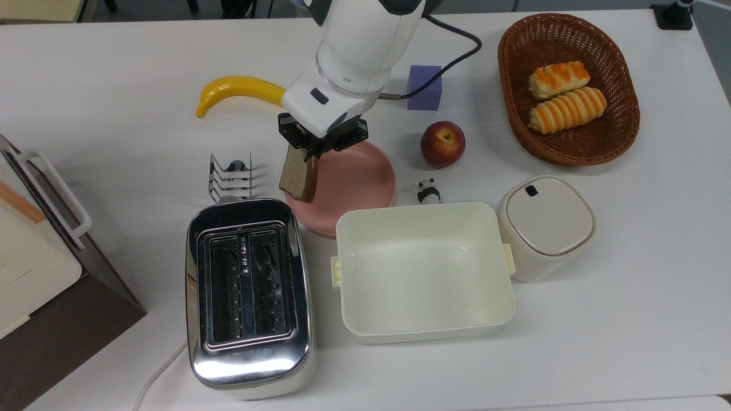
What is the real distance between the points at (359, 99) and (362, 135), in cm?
14.3
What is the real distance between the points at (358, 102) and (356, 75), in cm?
3.9
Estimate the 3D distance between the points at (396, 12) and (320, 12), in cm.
10.4
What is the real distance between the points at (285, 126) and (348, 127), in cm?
9.2
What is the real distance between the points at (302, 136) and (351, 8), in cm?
27.6
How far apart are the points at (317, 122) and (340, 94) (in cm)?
4.2
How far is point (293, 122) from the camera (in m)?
0.684
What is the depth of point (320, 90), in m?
0.589
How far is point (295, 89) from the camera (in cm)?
56.8
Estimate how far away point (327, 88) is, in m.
0.572
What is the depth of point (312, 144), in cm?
73.0
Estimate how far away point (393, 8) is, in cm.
46.9
